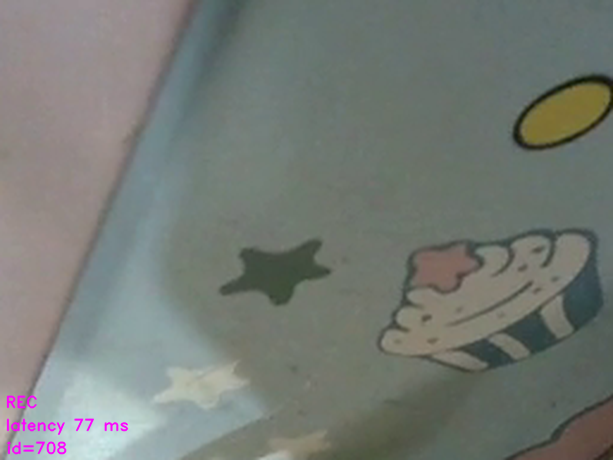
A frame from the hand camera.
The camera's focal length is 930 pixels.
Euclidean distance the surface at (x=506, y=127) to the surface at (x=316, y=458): 3.8 centimetres
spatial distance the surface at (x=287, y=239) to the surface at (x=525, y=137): 1.7 centimetres
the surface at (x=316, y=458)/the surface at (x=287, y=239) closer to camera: the surface at (x=287, y=239)
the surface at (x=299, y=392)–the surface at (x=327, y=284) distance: 1.3 centimetres
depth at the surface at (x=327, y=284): 6.6 centimetres
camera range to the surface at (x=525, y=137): 6.1 centimetres
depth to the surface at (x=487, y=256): 6.8 centimetres
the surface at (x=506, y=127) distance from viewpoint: 6.0 centimetres
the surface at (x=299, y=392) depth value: 7.5 centimetres
